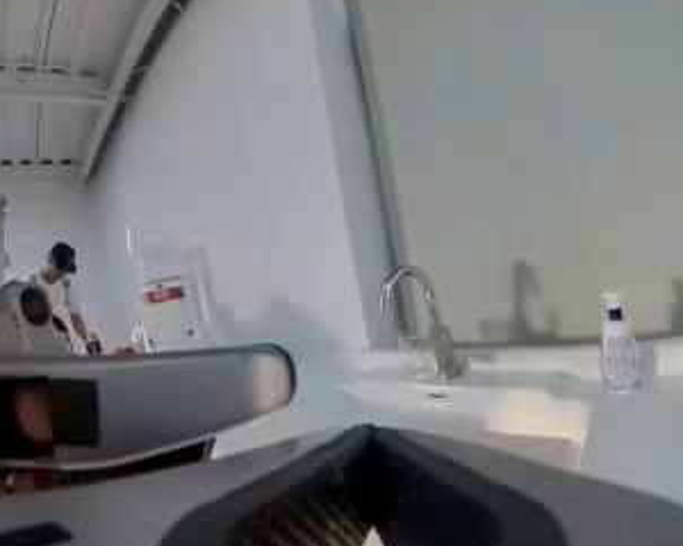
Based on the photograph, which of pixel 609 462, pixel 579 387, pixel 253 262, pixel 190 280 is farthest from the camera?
pixel 190 280

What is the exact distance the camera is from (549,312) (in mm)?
668

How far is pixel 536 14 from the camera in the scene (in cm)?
58.3

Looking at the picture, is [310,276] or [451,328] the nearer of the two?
[451,328]

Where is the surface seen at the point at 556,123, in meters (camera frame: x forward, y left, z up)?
(0.604, -0.451, 0.321)

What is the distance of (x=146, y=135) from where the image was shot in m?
1.927

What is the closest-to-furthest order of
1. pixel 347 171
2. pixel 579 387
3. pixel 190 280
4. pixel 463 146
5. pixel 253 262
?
pixel 579 387
pixel 463 146
pixel 347 171
pixel 253 262
pixel 190 280

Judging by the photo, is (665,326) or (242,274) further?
(242,274)

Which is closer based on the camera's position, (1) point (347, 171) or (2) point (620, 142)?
(2) point (620, 142)

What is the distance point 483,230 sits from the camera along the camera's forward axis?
2.472 ft

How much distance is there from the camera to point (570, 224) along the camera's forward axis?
0.617 m

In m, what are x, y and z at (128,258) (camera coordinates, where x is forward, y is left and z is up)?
(2.459, 1.627, 0.106)

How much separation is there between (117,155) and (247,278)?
7.327 feet

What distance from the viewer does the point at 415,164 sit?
0.858 m

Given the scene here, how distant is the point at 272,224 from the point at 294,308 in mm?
273

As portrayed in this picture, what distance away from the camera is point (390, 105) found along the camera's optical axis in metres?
0.885

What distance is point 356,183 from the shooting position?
89.1cm

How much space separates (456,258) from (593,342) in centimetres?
37.4

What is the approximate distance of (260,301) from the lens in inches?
46.58

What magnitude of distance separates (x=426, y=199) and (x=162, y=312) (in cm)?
119.5

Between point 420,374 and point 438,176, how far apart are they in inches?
19.01

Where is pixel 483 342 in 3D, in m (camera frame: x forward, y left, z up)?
(0.782, -0.344, -0.173)

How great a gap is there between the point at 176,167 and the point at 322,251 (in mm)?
1118
